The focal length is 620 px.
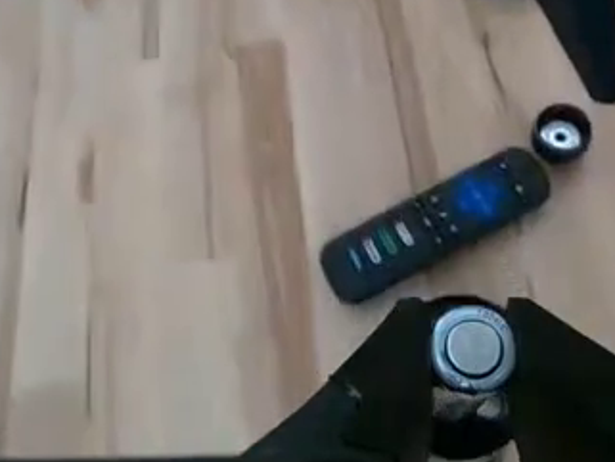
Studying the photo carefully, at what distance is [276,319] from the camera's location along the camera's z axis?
0.365 metres

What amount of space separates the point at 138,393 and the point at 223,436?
0.056 meters

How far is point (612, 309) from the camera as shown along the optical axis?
12.72 inches

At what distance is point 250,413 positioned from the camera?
347mm

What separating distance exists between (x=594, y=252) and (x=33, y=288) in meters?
0.337

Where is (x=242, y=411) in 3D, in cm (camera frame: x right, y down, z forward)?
(-3.3, 9.7, 34.8)

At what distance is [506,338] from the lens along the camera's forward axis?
89 millimetres

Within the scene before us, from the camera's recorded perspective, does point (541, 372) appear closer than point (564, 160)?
Yes

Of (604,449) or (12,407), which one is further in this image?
(12,407)

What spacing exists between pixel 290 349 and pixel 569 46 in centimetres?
26.1

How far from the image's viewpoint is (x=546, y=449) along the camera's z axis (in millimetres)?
78

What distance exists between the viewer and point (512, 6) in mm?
417

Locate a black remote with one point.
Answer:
(435,229)

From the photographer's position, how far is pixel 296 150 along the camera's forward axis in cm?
40.8

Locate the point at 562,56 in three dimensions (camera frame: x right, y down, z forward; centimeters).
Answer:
(17.1, -11.7, 39.2)

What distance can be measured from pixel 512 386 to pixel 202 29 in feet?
1.394

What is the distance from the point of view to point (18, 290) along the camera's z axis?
1.344 ft

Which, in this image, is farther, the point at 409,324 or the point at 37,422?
the point at 37,422

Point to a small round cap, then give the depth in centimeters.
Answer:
(562, 135), 35.4 centimeters
